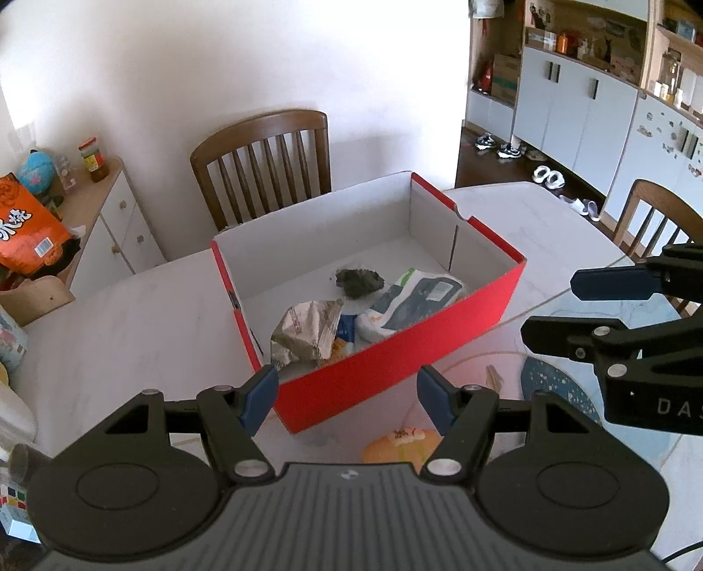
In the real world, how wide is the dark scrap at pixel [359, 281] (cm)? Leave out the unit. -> 4
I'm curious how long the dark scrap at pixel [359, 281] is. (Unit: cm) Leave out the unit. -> 6
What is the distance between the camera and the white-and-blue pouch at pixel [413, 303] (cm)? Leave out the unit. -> 36
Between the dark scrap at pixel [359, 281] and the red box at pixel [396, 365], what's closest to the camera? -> red box
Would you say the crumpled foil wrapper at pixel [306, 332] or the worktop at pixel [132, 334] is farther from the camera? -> worktop
